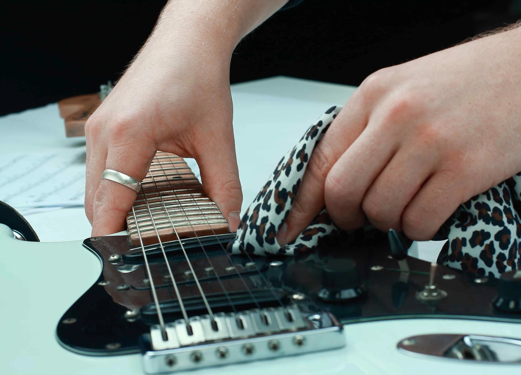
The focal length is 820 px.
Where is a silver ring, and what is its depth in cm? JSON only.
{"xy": [122, 179], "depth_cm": 44.5}
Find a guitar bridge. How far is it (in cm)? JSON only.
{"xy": [238, 338], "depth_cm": 28.7}
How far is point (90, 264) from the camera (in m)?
0.364
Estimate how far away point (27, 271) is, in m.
0.357
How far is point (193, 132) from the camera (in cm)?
46.7
